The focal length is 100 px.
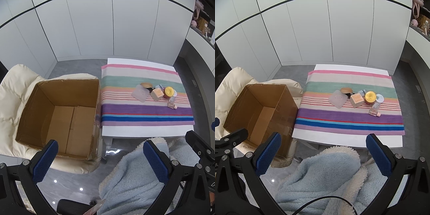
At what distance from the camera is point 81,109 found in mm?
539

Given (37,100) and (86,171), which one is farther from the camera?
(37,100)

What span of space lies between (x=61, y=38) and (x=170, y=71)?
1.312 metres

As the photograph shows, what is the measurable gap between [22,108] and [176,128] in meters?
0.861

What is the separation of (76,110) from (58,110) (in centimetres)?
11.2

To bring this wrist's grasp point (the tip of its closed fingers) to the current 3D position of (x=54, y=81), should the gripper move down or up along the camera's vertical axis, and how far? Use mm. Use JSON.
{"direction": "up", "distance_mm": 151}

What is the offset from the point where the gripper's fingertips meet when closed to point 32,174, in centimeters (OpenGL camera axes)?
(-4.6, -1.0, 8.1)

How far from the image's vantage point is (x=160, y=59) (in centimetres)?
118.3

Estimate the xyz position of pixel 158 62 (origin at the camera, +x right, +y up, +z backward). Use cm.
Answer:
(74.7, 65.3, -123.6)

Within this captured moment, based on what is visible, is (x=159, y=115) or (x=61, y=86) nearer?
(x=61, y=86)

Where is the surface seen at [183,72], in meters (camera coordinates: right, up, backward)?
(1.270, 0.595, -1.275)

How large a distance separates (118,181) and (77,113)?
389 mm

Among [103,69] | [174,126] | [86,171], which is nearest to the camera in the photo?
[86,171]

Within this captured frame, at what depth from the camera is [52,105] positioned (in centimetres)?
53.1

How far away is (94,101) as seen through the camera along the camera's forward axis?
0.488 meters

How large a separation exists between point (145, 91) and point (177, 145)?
14.24 inches

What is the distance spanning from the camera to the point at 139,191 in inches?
8.81

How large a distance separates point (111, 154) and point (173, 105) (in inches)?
24.65

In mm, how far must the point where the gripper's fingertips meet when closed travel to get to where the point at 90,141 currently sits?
363

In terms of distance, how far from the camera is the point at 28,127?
0.335 m

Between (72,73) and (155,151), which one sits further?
(72,73)

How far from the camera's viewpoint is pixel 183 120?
0.461 metres

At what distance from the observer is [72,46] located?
1153mm

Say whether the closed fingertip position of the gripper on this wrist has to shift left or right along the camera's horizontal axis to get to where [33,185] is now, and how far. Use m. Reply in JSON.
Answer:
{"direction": "left", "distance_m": 0.036}

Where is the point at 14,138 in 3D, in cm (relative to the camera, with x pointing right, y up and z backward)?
(-45.0, -14.9, -32.3)

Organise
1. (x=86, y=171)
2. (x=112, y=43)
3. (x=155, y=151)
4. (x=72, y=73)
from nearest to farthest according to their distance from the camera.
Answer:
(x=155, y=151), (x=86, y=171), (x=112, y=43), (x=72, y=73)

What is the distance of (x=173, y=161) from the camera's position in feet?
0.214
